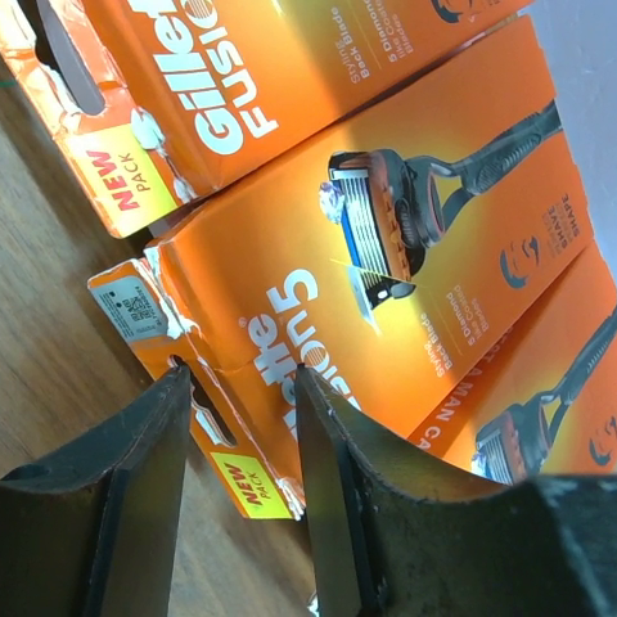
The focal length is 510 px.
Could you work out how far sideways the hand must move to line up with the orange Gillette Fusion pack at [379, 256]?
(A) right: 42 millimeters
(B) left: 42 millimeters
Answer: (A)
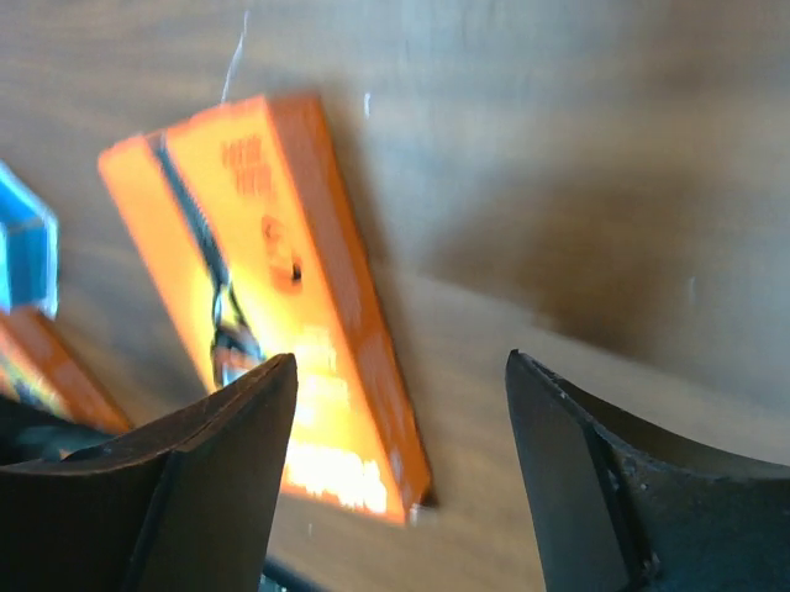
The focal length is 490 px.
Could you work out how far sideways the hand must move to line up with the orange pack at [231, 200]?
(A) left: 60 millimeters
(B) right: 60 millimeters
Answer: (A)
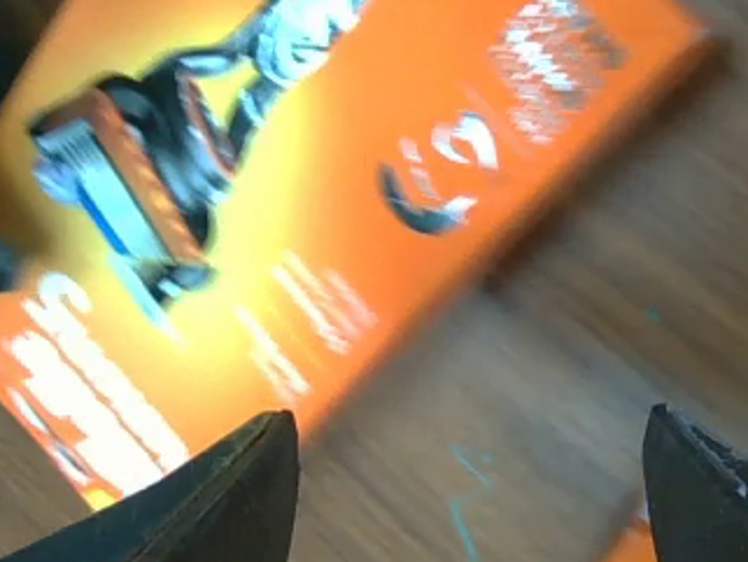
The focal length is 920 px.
Could you work out how far sideways the hand must move to line up with the orange pack at [348, 33]?
(A) right: 23 millimeters
(B) left: 23 millimeters
Answer: (B)
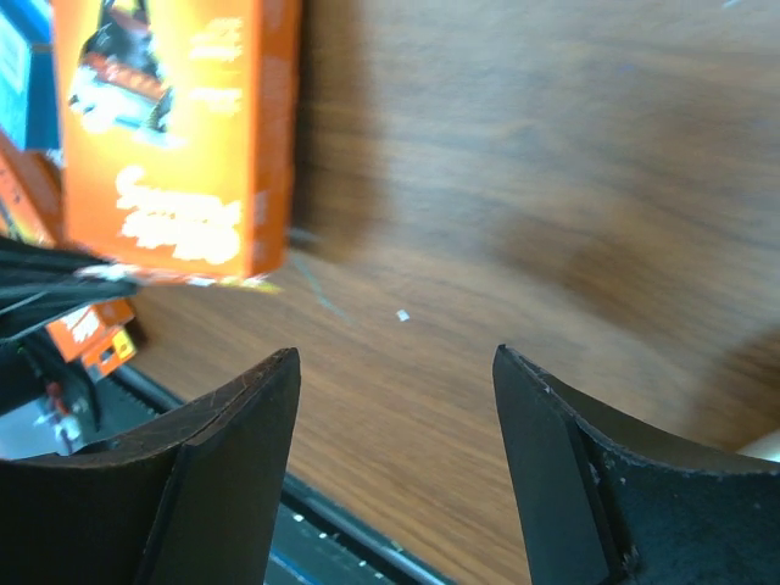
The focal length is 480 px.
Could you work out how far sideways the hand must move to line up with the orange pack at [177, 90]?
(A) left: 85 millimeters
(B) right: 85 millimeters
Answer: (A)
